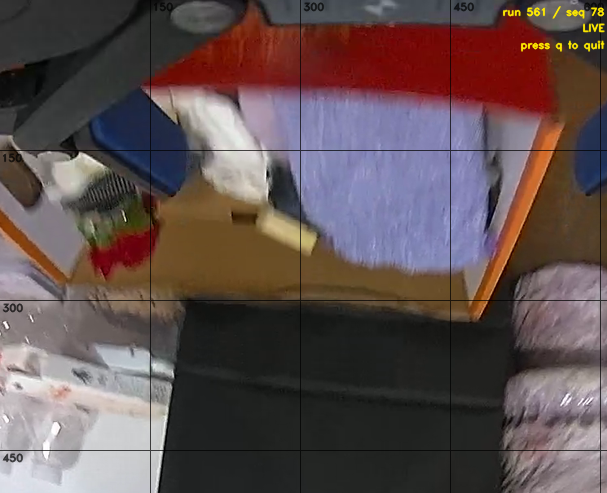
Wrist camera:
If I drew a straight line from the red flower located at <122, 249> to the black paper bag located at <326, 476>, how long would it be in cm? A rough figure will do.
Approximately 22 cm
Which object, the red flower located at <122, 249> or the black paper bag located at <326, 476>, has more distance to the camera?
The black paper bag
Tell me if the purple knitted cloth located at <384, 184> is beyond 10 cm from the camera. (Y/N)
Y
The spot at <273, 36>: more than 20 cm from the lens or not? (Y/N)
Y
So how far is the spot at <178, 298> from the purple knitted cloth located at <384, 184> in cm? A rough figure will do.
Approximately 26 cm
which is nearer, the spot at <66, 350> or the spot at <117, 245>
The spot at <117, 245>
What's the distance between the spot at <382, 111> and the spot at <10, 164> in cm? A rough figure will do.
Approximately 26 cm
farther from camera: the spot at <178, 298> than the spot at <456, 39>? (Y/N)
Y
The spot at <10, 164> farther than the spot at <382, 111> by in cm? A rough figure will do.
Approximately 11 cm
